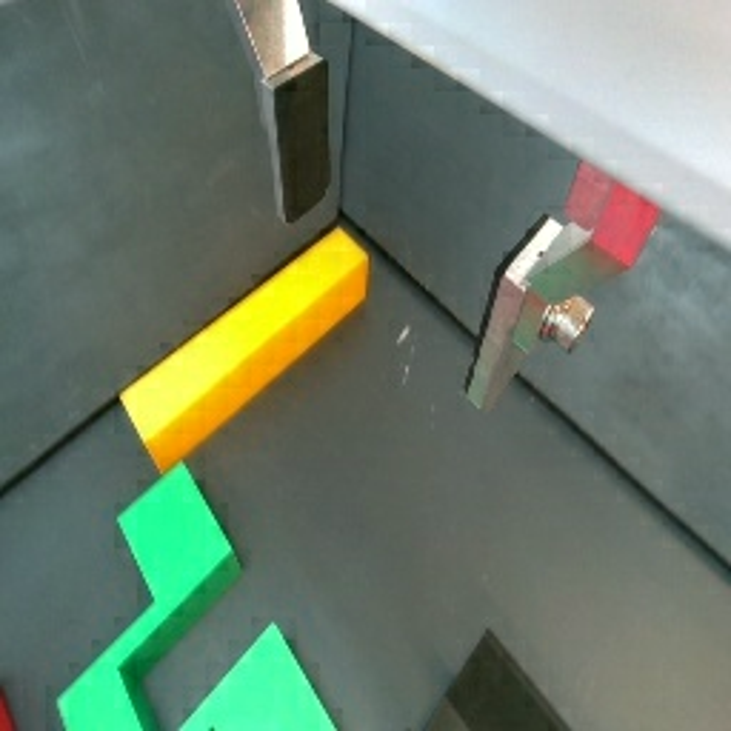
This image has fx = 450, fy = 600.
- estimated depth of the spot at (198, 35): 28.2 cm.
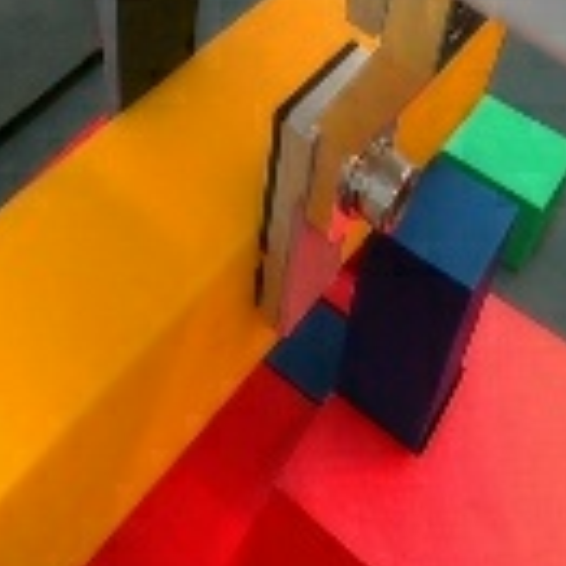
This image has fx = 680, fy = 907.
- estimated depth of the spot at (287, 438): 22.4 cm.
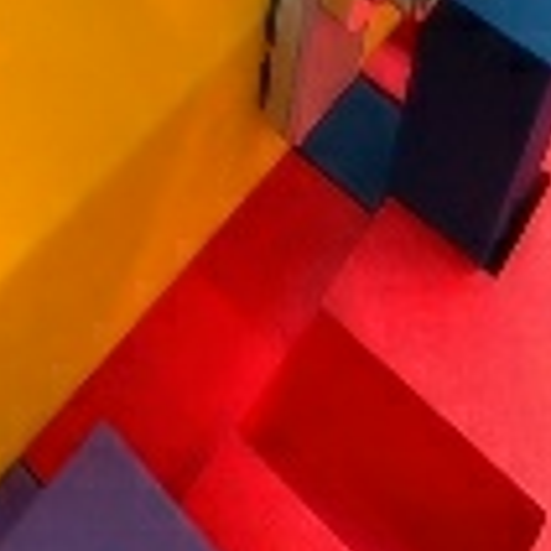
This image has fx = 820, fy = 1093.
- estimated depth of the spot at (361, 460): 22.9 cm.
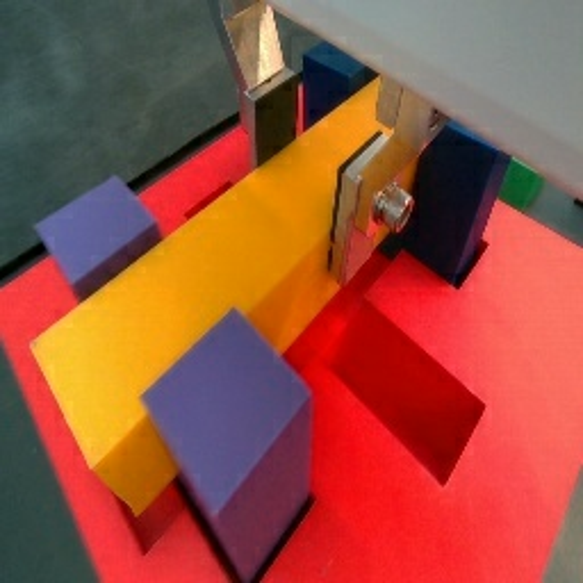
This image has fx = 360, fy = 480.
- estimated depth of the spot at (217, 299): 10.7 cm.
